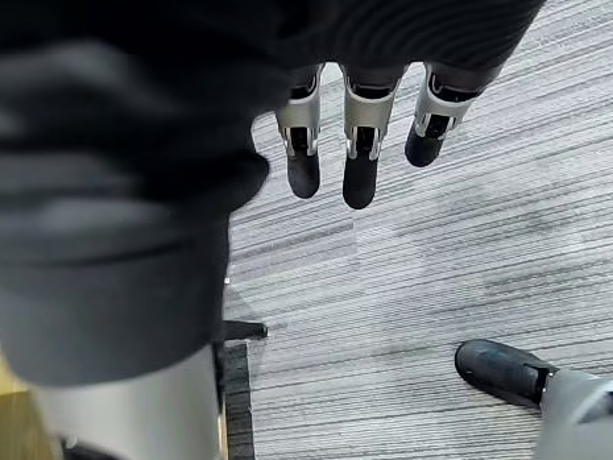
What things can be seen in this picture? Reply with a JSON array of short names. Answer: ["robot fingers", "robot thumb", "blurry dark and white object", "streaked surface"]
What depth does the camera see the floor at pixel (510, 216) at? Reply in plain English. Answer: Measured from the camera, the floor at pixel (510, 216) is 21.9 in away.
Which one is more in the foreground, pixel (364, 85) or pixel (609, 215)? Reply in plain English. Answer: Between pixel (609, 215) and pixel (364, 85), the nearer to the camera turns out to be pixel (364, 85).
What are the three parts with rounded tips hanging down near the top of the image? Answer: They are the fingers of a robotic hand.
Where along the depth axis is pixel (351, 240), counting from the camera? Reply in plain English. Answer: The range from the camera to pixel (351, 240) is 25.9 in.
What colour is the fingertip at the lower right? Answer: Black or dark grey
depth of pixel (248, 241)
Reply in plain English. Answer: Looking through the camera, pixel (248, 241) is about 29.5 in away.
